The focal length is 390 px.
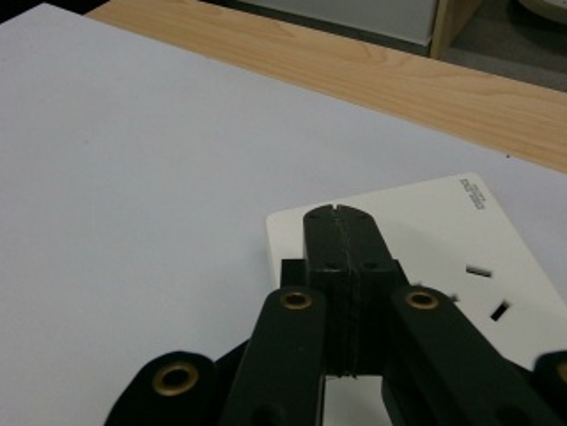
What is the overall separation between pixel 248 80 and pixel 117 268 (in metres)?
0.141

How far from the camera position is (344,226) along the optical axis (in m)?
0.095

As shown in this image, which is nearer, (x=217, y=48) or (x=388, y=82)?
(x=388, y=82)

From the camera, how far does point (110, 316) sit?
155 millimetres

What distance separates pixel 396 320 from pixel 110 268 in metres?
0.139

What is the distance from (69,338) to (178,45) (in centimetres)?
25.8

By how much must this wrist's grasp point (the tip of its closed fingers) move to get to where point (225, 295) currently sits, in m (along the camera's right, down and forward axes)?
(-0.037, 0.026, 0.043)

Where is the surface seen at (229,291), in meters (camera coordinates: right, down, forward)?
(-0.021, 0.032, 0.155)

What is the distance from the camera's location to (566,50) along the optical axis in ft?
4.135

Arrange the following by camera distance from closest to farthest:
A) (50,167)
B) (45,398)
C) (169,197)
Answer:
(45,398)
(169,197)
(50,167)

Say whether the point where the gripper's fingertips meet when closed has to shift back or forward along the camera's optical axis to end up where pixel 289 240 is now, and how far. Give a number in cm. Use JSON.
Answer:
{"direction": "forward", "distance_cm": 1.9}

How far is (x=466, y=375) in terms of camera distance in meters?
0.053

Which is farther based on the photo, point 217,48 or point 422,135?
point 217,48

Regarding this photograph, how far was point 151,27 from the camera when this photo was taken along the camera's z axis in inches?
13.88

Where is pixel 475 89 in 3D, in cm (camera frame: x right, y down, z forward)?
(12.6, -8.1, 24.5)

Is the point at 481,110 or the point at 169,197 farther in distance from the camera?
the point at 481,110

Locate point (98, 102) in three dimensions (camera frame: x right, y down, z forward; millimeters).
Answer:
(-119, -71, 252)

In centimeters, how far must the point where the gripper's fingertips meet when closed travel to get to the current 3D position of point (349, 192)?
7.1

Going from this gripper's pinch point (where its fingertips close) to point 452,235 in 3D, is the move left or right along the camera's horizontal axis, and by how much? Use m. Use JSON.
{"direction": "right", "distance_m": 0.044}

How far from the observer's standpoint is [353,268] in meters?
0.077

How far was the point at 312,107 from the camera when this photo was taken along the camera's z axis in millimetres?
221

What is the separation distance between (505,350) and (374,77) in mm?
210

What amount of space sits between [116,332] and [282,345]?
0.114 metres

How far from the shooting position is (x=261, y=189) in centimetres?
18.7

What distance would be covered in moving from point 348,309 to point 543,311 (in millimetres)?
71

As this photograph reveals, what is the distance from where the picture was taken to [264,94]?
235 mm

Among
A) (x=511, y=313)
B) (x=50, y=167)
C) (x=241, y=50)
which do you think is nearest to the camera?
(x=511, y=313)
